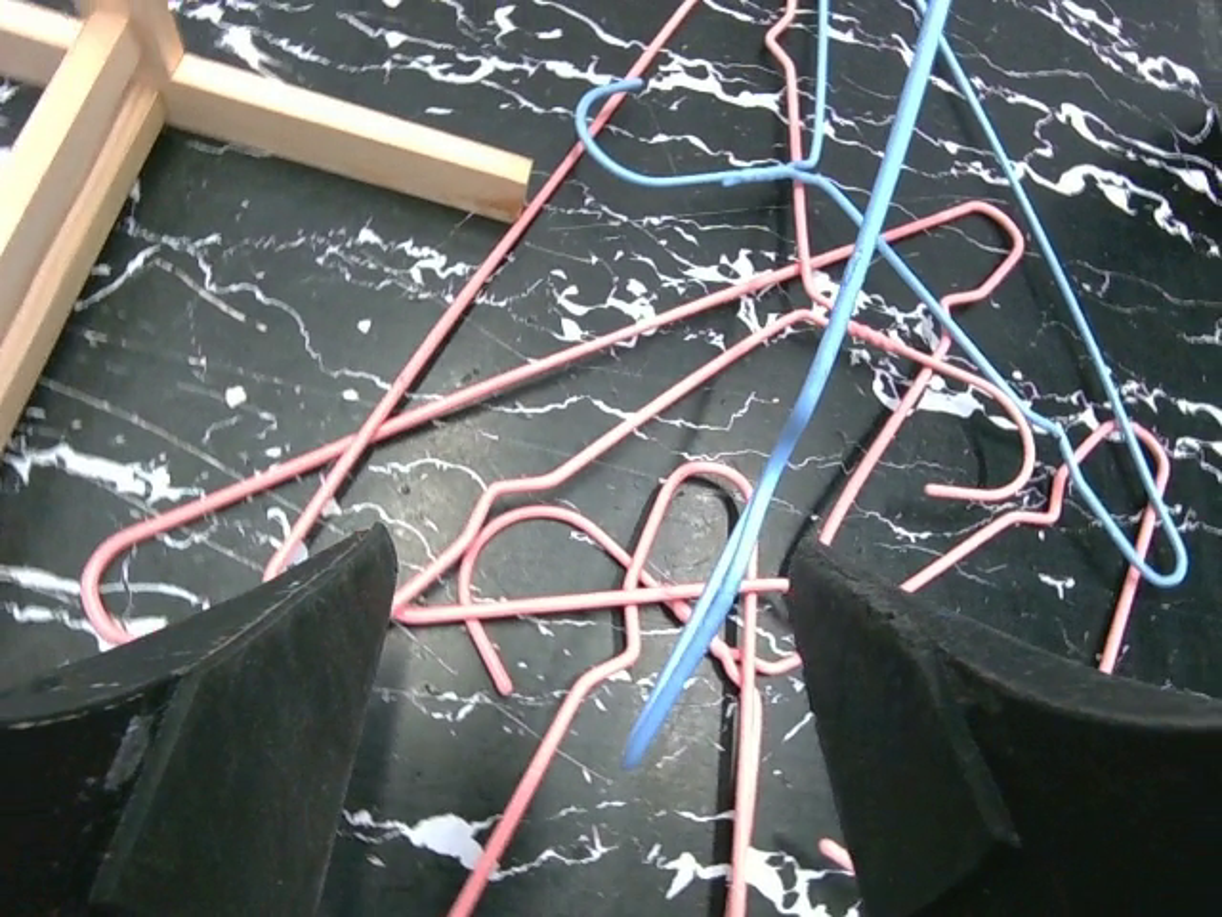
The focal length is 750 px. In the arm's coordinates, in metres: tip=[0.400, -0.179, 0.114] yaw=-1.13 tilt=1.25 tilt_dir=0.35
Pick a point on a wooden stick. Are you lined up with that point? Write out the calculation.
Wooden stick: pixel (35, 325)
Spot straight below the gripper: (515, 630)
Error right in the image ≈ -0.150 m
Error up in the image ≈ 0.081 m
Image right, in the arm's axes = (cos(yaw), sin(yaw)) = (cos(-1.13), sin(-1.13)) = (0.427, -0.904)
Image up, in the arm's axes = (-sin(yaw), cos(yaw)) = (0.904, 0.427)
Move = error right × image right + error up × image up = -0.150 × (0.427, -0.904) + 0.081 × (0.904, 0.427) = (0.009, 0.170) m
Target = tip + move = (0.400, -0.179) + (0.009, 0.170) = (0.409, -0.009) m
Distance to move = √(0.009² + 0.170²) = 0.170 m
Lined up (within 0.02 m)? 0.170 ≥ 0.02, so no
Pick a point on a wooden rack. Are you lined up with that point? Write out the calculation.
Wooden rack: pixel (117, 71)
Spot straight below the gripper: (515, 630)
Error right in the image ≈ -0.138 m
Error up in the image ≈ 0.160 m
Image right, in the arm's axes = (cos(yaw), sin(yaw)) = (cos(-1.13), sin(-1.13)) = (0.427, -0.904)
Image up, in the arm's axes = (-sin(yaw), cos(yaw)) = (0.904, 0.427)
Move = error right × image right + error up × image up = -0.138 × (0.427, -0.904) + 0.160 × (0.904, 0.427) = (0.086, 0.193) m
Target = tip + move = (0.400, -0.179) + (0.086, 0.193) = (0.486, 0.014) m
Distance to move = √(0.086² + 0.193²) = 0.211 m
Lined up (within 0.02 m)? 0.211 ≥ 0.02, so no
